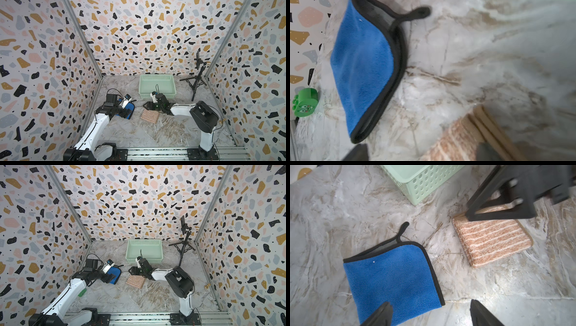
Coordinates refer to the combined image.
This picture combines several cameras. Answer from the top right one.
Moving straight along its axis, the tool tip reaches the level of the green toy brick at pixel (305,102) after 22.5 cm.
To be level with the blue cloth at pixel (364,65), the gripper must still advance 14.0 cm.
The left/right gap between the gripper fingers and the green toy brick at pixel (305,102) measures 26.9 cm to the left.
